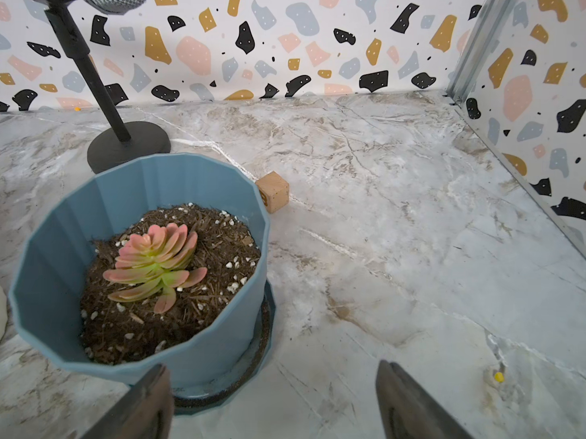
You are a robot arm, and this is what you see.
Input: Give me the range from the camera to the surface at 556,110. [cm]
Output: About 40.3 cm.
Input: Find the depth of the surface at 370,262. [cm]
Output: 29.2 cm, roughly.
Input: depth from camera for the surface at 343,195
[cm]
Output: The depth is 35.1 cm.
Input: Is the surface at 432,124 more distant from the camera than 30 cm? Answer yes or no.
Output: yes
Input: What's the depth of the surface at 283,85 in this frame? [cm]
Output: Maybe 51.8 cm.
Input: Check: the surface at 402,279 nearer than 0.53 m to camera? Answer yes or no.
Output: yes
